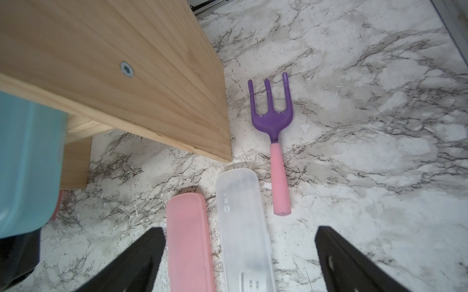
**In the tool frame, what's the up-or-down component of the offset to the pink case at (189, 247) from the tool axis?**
180 mm down.

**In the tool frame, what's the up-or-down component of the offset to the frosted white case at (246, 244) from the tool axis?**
154 mm down.

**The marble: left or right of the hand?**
Right.

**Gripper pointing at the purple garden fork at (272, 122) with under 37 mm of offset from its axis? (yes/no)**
No.

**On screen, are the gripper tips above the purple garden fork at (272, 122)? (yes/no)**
No.

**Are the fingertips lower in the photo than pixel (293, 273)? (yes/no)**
No.

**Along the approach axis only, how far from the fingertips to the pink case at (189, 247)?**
Around 112 mm.

